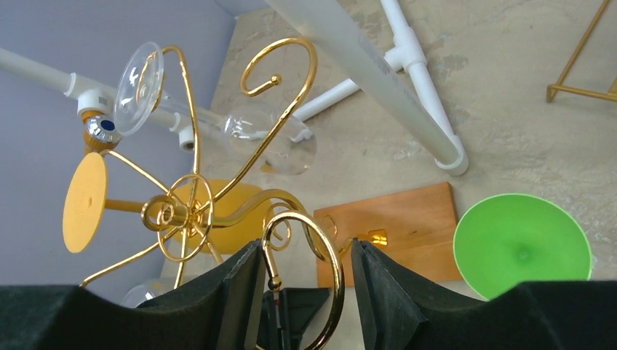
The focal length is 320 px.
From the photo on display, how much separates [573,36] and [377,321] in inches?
17.81

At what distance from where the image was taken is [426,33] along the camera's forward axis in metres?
0.486

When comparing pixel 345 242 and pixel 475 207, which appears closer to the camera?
pixel 475 207

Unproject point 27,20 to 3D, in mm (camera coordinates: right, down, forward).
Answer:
(-498, -276, 543)

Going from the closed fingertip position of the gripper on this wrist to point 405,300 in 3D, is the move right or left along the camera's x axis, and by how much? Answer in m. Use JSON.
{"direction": "right", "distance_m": 0.022}

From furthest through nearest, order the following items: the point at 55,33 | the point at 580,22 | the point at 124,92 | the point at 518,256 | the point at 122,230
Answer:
the point at 122,230, the point at 55,33, the point at 580,22, the point at 518,256, the point at 124,92

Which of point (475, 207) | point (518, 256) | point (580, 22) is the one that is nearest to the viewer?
point (475, 207)

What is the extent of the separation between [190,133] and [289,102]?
20.2 centimetres

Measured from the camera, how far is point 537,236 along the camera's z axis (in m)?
0.278

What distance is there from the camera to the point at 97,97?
421mm

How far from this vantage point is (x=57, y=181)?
60.5 centimetres

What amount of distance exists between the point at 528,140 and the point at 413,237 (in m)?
0.181

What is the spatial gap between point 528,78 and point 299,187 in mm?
372

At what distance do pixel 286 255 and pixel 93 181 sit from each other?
14.24 inches

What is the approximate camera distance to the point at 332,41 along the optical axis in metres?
0.174

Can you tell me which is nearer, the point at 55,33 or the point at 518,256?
the point at 518,256

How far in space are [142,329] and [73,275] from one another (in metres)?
0.788

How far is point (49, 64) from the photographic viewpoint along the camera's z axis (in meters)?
0.572

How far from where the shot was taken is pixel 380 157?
19.17 inches

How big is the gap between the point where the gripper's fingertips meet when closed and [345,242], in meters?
0.331

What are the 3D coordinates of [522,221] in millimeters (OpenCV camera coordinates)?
(176, 36, 266)

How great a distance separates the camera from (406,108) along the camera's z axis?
252mm

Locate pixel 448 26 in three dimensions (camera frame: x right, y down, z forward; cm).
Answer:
(20.0, -22.7, 46.7)

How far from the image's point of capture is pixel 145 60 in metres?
0.212

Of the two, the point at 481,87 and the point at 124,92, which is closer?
the point at 124,92

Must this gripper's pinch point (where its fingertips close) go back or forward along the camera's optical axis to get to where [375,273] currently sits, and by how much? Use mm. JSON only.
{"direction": "back", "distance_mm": 50}

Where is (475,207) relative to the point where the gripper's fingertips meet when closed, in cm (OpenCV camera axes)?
(12.6, -0.5, 9.4)
